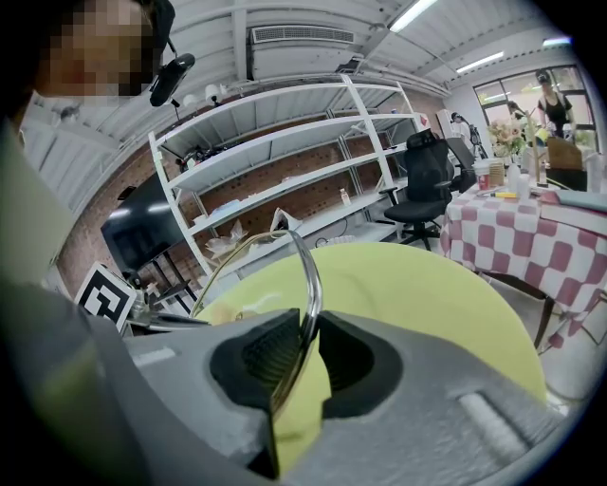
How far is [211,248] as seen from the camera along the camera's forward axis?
1.078 meters

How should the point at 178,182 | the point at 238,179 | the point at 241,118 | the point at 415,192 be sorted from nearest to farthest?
the point at 178,182 < the point at 241,118 < the point at 415,192 < the point at 238,179

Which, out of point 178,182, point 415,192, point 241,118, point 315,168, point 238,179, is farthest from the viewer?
point 315,168

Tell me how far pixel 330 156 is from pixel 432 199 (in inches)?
55.11

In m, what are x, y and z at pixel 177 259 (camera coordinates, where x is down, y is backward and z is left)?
(0.302, -1.473, 1.686)

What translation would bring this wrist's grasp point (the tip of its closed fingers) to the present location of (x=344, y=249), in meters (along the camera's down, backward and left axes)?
(-0.020, -0.251, -0.101)

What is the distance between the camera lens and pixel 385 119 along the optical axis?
1.338 m

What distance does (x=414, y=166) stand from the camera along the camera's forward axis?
1229 millimetres

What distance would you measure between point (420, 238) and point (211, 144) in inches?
98.10

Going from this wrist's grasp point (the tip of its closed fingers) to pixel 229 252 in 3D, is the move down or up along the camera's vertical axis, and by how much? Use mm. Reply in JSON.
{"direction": "down", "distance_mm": 75}

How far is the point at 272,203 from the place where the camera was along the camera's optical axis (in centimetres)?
174.2

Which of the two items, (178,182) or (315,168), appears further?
(315,168)

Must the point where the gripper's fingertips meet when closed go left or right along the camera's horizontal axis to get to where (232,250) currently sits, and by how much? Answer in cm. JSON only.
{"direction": "left", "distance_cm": 60.0}

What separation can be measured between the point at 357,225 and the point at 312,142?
1301 millimetres

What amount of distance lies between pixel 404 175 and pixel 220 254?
2908mm

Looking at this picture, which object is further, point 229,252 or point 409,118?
point 409,118

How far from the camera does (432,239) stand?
125.6 cm

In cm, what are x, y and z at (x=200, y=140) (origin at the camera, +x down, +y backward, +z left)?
(-99.3, -112.1, 111.6)

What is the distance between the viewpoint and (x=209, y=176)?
113.5 cm

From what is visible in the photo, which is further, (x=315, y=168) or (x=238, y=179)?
(x=315, y=168)

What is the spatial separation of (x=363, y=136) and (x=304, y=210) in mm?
1553

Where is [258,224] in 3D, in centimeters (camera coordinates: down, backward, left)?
(-14.9, -173.7, 61.8)

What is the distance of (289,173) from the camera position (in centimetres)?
174.3

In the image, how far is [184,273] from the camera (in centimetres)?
153.4

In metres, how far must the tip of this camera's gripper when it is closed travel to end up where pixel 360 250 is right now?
0.250

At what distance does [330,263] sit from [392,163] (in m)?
2.697

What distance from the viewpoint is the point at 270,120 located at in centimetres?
140.2
